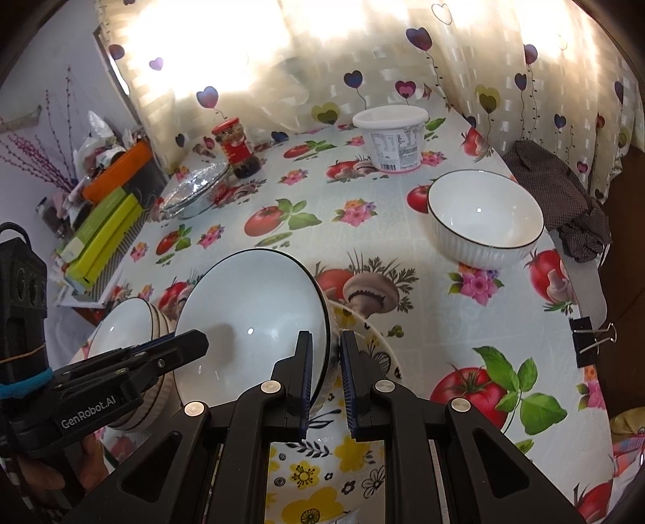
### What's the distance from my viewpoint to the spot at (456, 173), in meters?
about 0.219 m

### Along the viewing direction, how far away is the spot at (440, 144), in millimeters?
about 370 mm

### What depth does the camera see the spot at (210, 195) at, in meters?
about 0.439 m

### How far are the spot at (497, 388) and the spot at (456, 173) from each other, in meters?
about 0.210 m

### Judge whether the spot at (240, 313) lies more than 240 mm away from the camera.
no

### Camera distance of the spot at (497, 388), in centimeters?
about 14.4 cm

